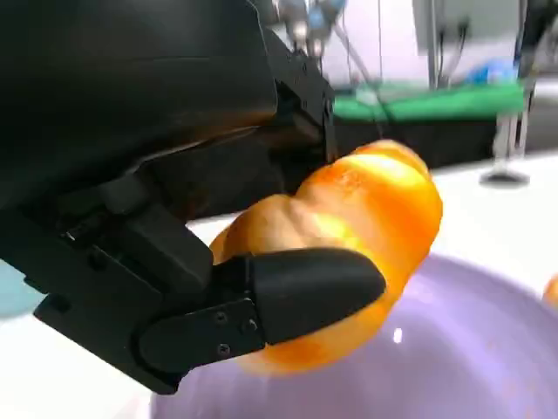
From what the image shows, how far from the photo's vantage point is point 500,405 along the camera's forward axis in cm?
15.8

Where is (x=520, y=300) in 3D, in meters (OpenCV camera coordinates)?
(0.126, 0.048, 0.181)

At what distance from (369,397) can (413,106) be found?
2.213 feet

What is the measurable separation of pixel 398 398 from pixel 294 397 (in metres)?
0.05

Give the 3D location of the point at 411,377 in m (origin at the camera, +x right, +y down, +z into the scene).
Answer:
(0.069, 0.090, 0.184)

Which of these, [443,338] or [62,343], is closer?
[443,338]

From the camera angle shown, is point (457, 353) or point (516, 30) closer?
point (457, 353)

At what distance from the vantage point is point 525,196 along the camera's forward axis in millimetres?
389

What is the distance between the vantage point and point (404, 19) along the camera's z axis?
1796 mm

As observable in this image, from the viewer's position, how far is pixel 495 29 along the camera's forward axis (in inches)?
40.29

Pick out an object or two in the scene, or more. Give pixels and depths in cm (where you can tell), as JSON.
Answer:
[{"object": "plate", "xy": [471, 348], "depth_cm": 18.9}, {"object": "bread", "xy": [349, 244]}]

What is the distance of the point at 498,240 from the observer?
1.022ft

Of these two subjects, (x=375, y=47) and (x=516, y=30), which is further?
(x=375, y=47)

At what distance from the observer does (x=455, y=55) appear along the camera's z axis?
122.2 centimetres

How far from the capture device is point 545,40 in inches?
65.90

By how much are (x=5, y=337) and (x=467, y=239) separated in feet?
1.36

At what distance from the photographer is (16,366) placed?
24.5 centimetres

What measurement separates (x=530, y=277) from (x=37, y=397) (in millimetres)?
350
